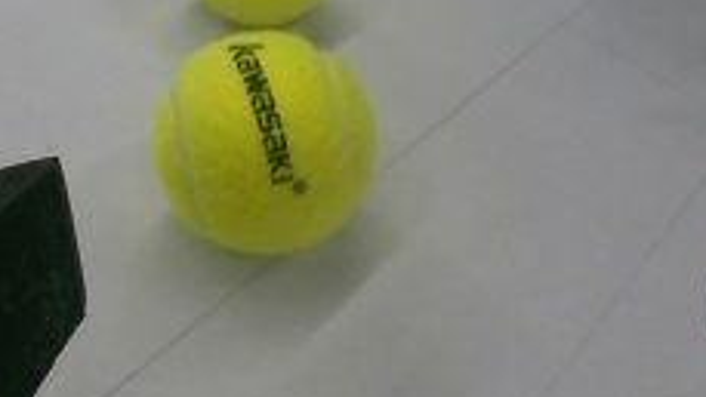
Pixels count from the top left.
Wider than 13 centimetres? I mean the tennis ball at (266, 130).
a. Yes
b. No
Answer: b.
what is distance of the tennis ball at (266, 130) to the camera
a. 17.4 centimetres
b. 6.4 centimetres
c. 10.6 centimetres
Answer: a.
